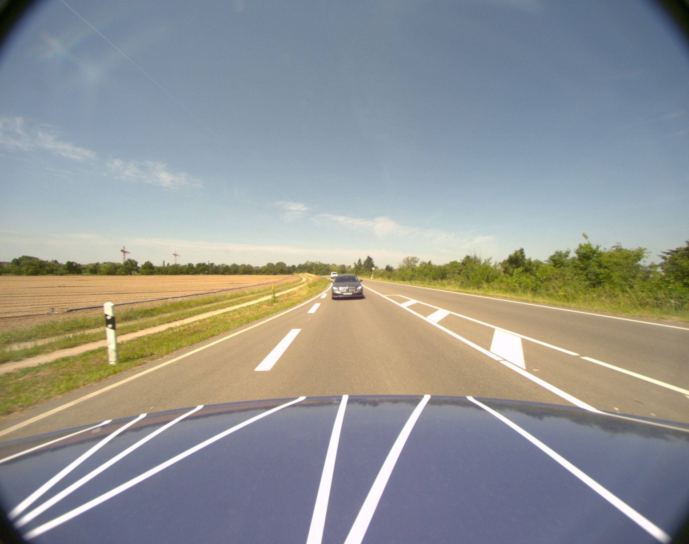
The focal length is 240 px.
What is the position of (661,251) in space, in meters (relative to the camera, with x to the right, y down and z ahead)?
(61.24, -4.49, 46.98)

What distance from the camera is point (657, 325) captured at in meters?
6.92

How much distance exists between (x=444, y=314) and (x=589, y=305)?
7.76 meters

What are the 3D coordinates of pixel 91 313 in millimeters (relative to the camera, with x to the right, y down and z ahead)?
(-12244, 1849, 11646)

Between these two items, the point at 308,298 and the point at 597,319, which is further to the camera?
the point at 308,298

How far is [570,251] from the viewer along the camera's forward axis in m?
25.5

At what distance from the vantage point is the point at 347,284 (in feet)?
48.7

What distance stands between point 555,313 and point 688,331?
2.89m

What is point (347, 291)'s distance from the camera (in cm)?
1369

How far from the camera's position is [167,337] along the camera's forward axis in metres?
6.96

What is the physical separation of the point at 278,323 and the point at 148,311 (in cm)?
712

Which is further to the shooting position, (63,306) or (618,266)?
(618,266)

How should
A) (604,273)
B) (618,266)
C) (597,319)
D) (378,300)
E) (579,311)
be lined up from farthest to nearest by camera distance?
1. (618,266)
2. (604,273)
3. (378,300)
4. (579,311)
5. (597,319)

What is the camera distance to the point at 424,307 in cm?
1085

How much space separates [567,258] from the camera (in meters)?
25.6

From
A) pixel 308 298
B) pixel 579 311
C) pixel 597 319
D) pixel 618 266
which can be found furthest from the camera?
pixel 618 266

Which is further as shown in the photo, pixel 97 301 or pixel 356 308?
pixel 97 301

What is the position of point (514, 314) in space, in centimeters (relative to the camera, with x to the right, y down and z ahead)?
(626, 147, 897)

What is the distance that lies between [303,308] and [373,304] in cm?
357

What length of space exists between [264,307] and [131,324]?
16.9 ft

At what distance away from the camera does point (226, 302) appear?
14.1 metres

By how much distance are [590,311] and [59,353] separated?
652 inches

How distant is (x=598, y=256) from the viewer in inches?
859
